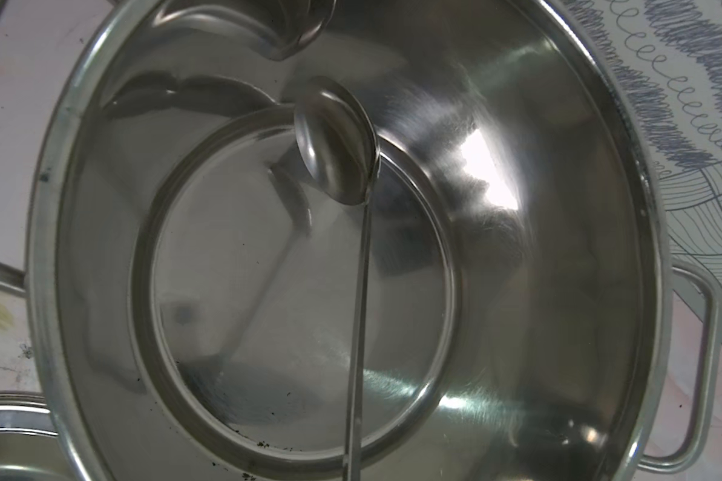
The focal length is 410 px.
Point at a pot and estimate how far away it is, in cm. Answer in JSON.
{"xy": [185, 284], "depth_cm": 28.3}
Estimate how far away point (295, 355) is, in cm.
30.8
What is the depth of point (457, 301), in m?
0.342
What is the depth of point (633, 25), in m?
0.307
